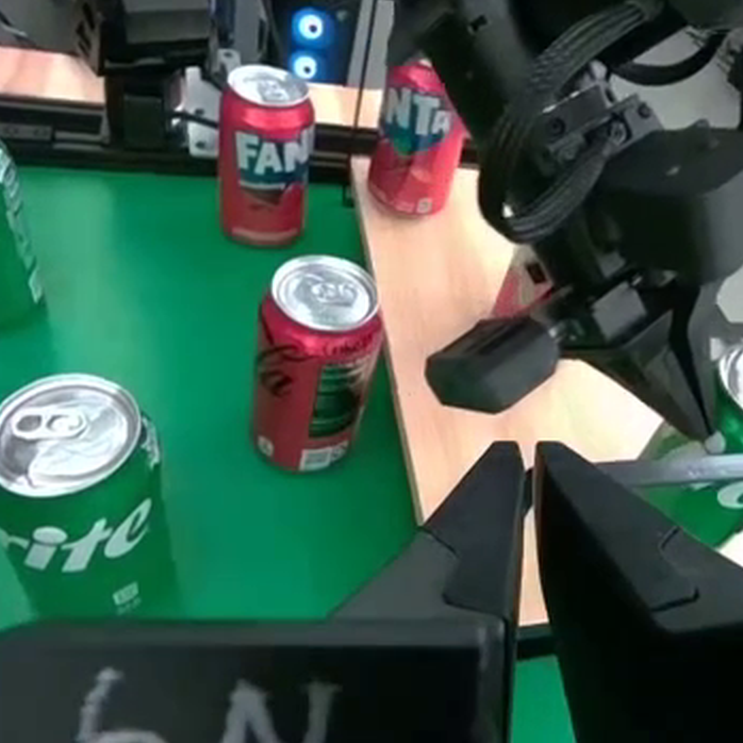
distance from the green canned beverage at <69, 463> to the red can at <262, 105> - 28.9 centimetres
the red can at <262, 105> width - 6.1 centimetres
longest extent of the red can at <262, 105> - 12.5 centimetres
